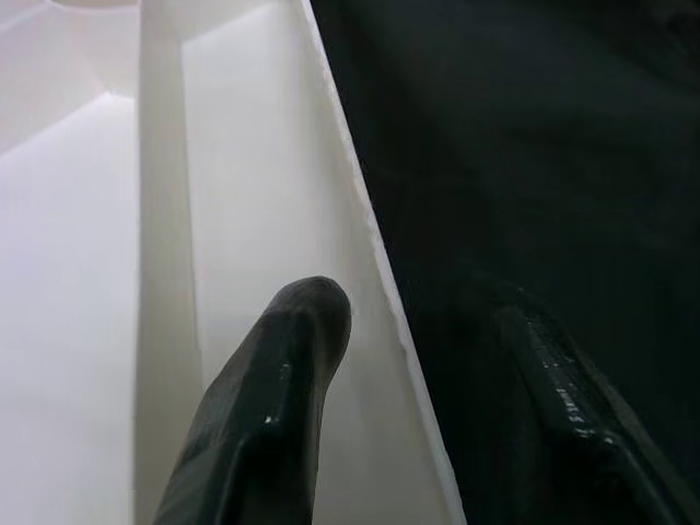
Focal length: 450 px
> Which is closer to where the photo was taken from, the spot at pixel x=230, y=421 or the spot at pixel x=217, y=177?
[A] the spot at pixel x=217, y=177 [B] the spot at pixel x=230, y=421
B
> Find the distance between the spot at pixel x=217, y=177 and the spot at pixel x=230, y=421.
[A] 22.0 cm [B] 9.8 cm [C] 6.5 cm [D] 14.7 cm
D
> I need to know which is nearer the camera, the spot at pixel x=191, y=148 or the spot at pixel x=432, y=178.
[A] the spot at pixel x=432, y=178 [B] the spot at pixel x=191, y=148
A
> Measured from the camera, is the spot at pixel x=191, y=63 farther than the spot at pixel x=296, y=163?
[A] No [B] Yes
B
